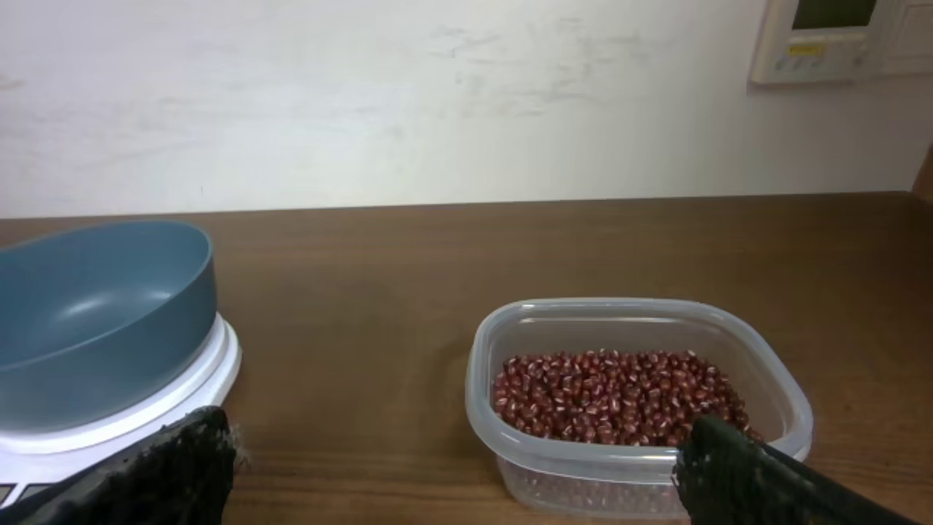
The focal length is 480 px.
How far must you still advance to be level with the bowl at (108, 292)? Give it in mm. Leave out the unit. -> 245
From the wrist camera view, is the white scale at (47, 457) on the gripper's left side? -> Yes.
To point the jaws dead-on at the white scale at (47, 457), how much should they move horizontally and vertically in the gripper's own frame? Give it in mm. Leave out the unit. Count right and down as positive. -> -241, 145
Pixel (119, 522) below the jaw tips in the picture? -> Yes.
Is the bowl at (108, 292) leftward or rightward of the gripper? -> left
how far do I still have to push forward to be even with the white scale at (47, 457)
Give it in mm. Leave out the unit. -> 126
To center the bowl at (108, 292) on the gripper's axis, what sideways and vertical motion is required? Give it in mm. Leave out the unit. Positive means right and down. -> -274, 100
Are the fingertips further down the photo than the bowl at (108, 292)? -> Yes.
